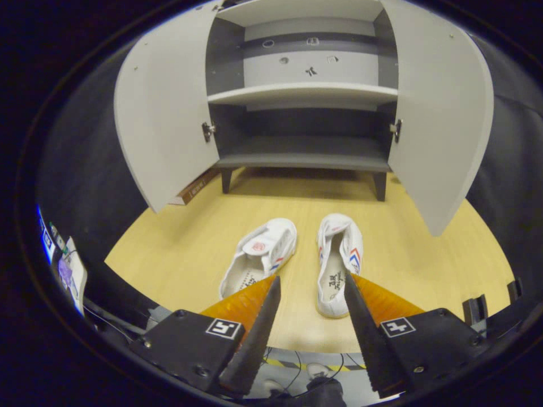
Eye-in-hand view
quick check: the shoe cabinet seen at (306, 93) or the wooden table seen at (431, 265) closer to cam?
The wooden table is nearer the lens.

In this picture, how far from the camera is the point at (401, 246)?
I'd say 11.7 inches.

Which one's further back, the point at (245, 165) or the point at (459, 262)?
The point at (245, 165) is further.

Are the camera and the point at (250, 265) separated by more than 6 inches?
yes

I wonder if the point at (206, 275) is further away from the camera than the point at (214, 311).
yes

